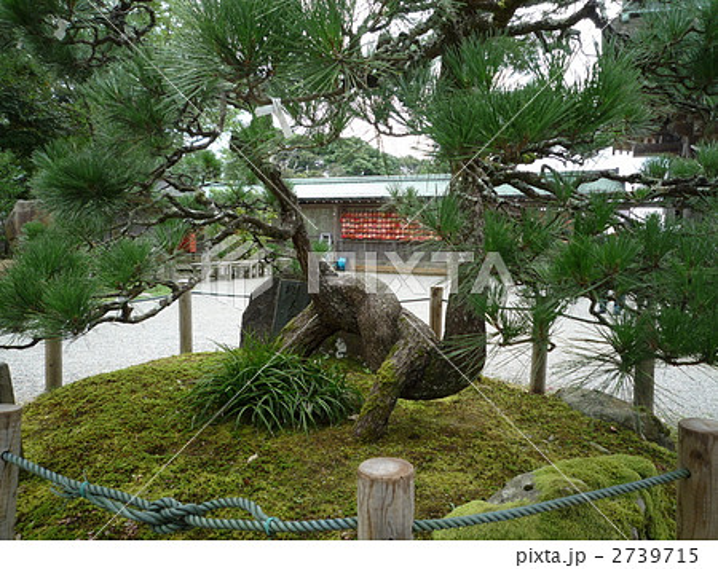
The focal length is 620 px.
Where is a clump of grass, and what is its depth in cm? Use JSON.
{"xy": [275, 389], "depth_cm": 265.2}
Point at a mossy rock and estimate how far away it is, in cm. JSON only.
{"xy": [586, 515], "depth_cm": 171.7}
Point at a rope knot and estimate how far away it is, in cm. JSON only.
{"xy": [173, 515], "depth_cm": 139.3}
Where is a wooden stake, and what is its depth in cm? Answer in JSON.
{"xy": [385, 499], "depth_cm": 124.5}
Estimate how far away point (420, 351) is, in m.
2.495
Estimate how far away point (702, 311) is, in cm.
141.9
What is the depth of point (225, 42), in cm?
157.4
